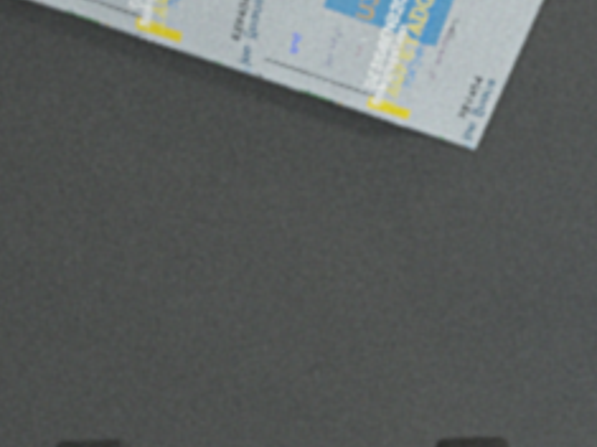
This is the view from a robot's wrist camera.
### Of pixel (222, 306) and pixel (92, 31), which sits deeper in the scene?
pixel (222, 306)

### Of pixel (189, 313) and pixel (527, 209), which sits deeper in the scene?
pixel (189, 313)

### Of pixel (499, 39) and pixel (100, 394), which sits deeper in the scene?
pixel (100, 394)

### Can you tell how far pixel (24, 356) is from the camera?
16.2 inches

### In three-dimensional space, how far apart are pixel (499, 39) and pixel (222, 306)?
7.2 inches

